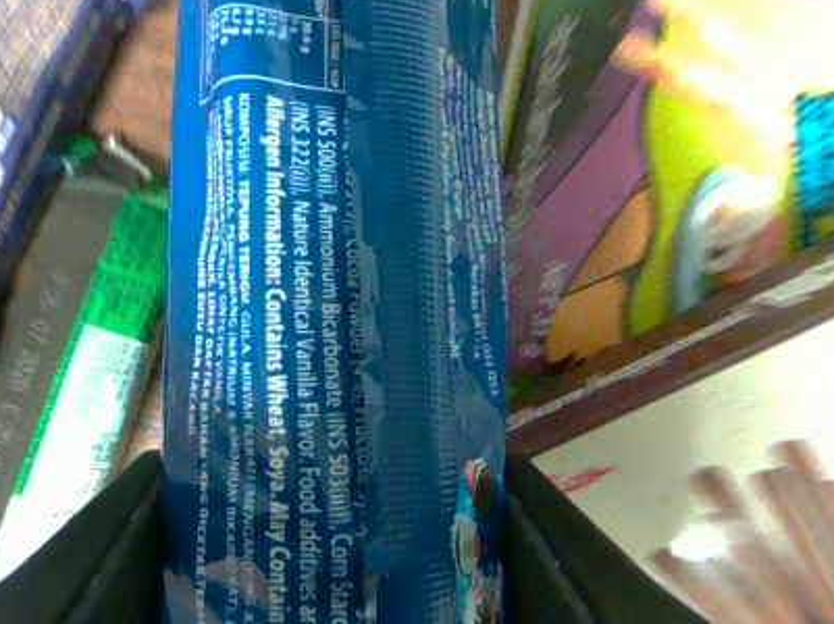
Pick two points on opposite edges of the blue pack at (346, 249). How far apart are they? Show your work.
True size: about 4.2 cm
Edge pixels: (171, 249), (502, 249)
Size in pixels = 502 - 171 = 331 px
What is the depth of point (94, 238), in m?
0.13
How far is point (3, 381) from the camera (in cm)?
12.4
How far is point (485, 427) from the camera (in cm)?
8.0
